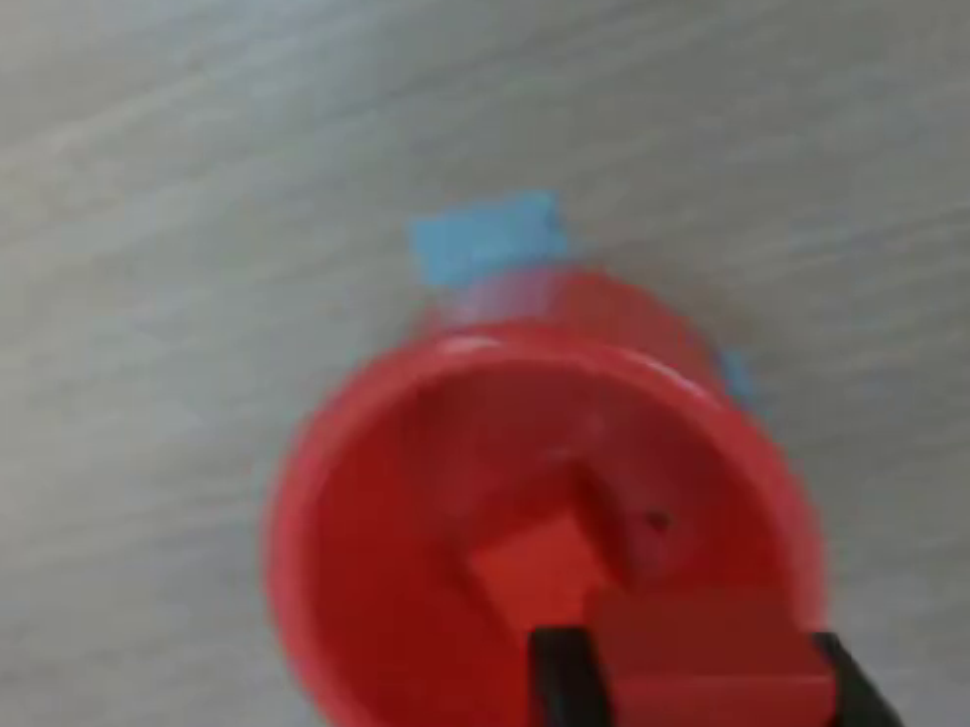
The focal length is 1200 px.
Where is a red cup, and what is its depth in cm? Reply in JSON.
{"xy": [552, 451], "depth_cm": 27.4}
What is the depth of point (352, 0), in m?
0.258
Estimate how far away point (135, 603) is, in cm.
30.8
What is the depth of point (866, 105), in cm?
24.9
